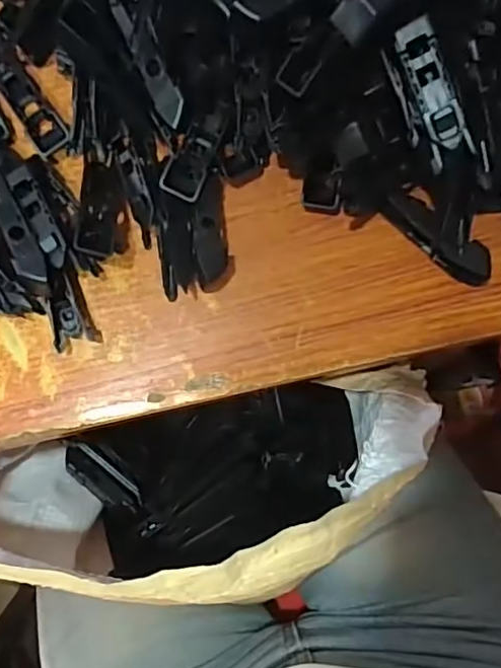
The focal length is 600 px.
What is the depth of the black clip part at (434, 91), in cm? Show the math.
Opposite edges: (419, 17), (473, 157)
Real size ~ 6.4 cm
Apparent size = sqrt((473 - 419)**2 + (157 - 17)**2) = 150 px
Distance = focal length * real size / apparent size = 600 * 6.4 / 150 = 25.6 cm
